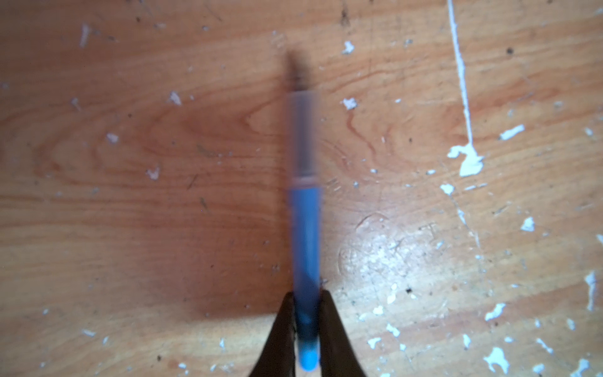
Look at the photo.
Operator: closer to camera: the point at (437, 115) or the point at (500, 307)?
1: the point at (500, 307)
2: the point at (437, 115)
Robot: 2
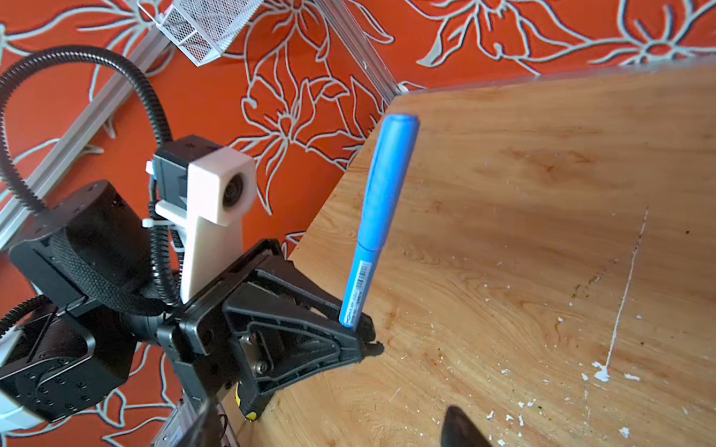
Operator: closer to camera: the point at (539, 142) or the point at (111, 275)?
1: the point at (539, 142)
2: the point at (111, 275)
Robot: 2
